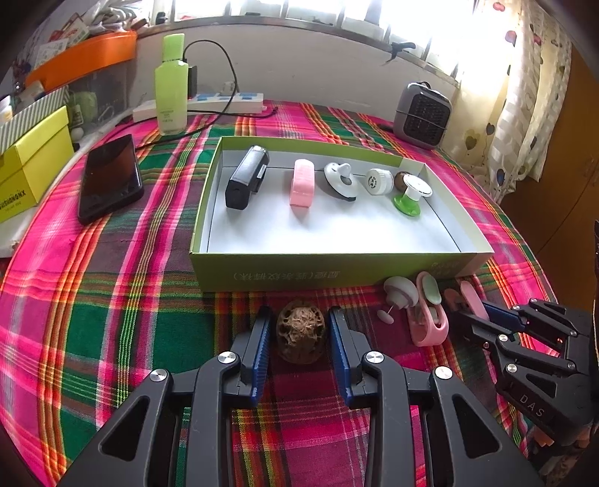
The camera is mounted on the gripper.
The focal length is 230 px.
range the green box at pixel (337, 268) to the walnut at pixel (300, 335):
0.045 metres
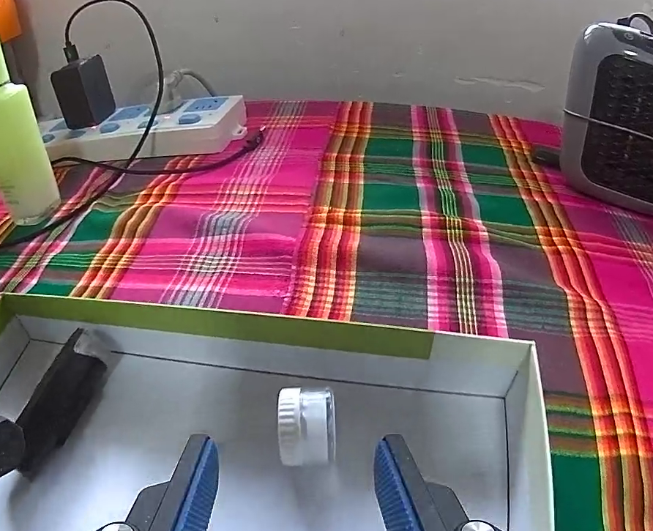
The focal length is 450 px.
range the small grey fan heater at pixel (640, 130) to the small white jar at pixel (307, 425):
0.288 metres
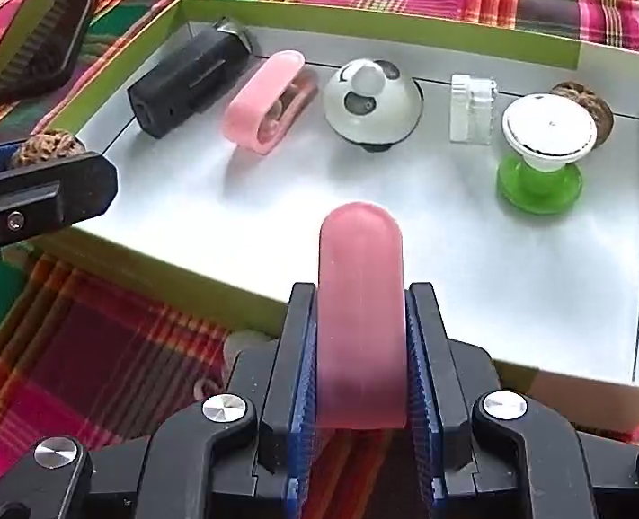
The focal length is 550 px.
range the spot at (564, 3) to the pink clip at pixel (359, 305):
0.258 metres
